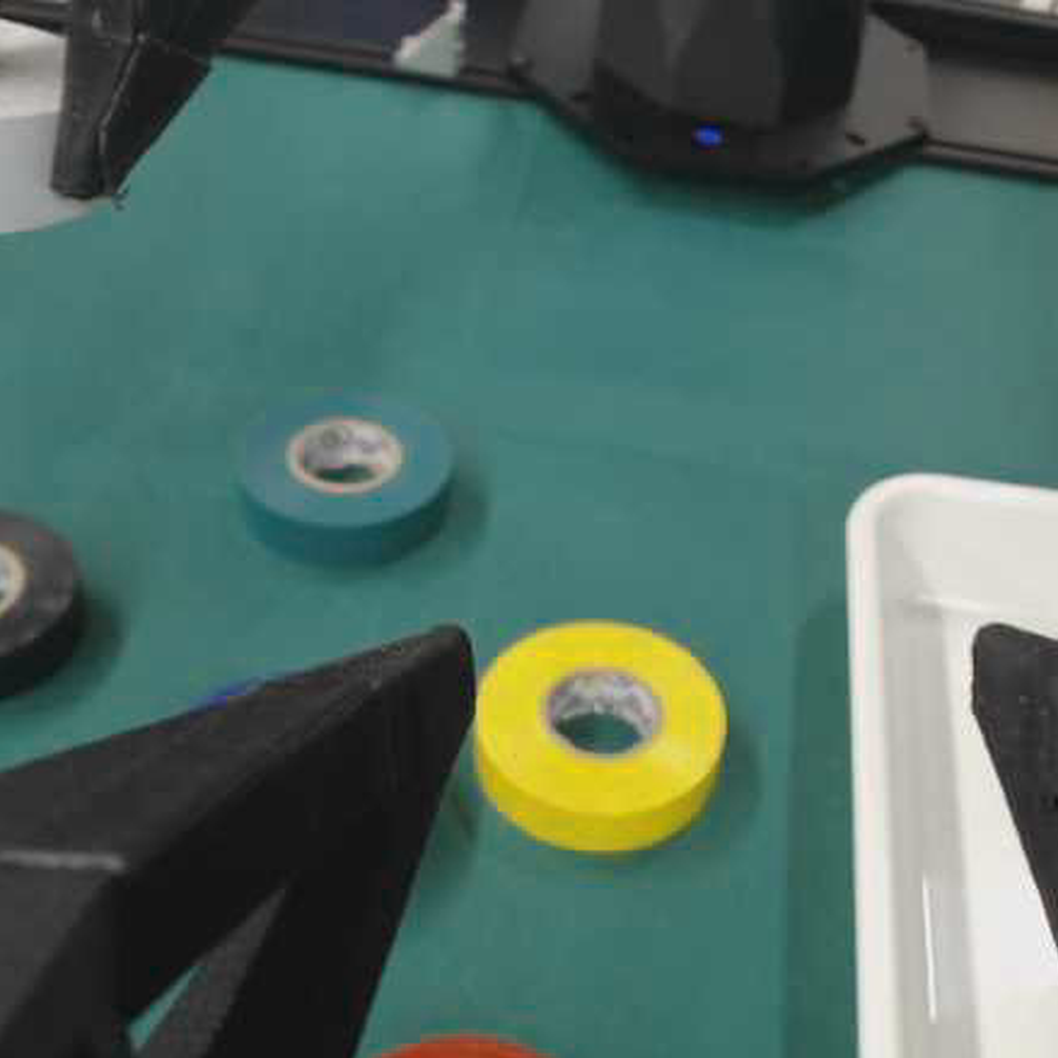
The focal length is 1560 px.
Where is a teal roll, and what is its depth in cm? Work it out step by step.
Position in the image: (346, 477)
Edge pixels: (242, 479), (450, 479)
Apparent size = 450 − 242 = 208 px
Real size ≈ 6.5 cm
Distance = focal length × real size ÷ apparent size = 1560 × 6.5 ÷ 208 = 48.8 cm
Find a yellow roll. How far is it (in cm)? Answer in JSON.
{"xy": [600, 803], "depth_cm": 43.1}
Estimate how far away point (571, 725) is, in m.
0.47
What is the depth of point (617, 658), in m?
0.47
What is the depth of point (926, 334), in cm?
65.3
